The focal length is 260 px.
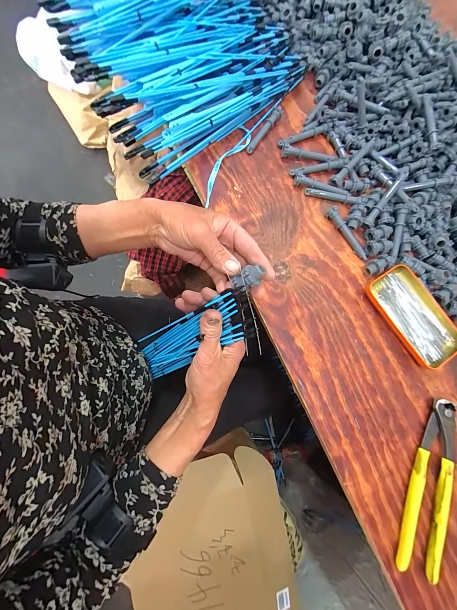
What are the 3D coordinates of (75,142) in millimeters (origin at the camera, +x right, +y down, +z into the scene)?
(-779, -825, 1323)

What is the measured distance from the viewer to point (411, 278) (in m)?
0.39

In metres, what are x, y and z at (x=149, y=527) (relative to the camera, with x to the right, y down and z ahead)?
(-0.085, 0.240, 0.281)

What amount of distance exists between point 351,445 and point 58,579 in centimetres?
33.2

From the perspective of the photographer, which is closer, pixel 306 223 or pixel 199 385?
pixel 199 385

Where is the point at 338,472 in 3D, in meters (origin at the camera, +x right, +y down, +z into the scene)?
(0.139, 0.212, 0.329)

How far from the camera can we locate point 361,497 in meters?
0.33

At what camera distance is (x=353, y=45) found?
0.47 metres

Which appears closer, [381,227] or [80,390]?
[80,390]

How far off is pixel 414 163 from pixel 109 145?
4.036ft

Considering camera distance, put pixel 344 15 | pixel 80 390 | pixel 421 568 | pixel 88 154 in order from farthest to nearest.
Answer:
pixel 88 154 → pixel 344 15 → pixel 421 568 → pixel 80 390

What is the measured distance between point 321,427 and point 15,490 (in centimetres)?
31.6

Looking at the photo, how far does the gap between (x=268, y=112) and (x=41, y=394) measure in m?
0.51

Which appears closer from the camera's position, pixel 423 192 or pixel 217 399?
pixel 217 399

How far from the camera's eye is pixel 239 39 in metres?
0.43

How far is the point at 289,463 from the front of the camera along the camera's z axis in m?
1.00

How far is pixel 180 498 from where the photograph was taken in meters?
0.56

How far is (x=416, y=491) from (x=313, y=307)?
10.21 inches

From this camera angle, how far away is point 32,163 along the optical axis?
1398 millimetres

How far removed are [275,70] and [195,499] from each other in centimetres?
83.2

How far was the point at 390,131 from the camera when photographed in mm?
429

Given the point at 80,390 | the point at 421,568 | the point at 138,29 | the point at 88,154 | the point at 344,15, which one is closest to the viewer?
the point at 80,390

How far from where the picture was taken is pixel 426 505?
33.6 cm
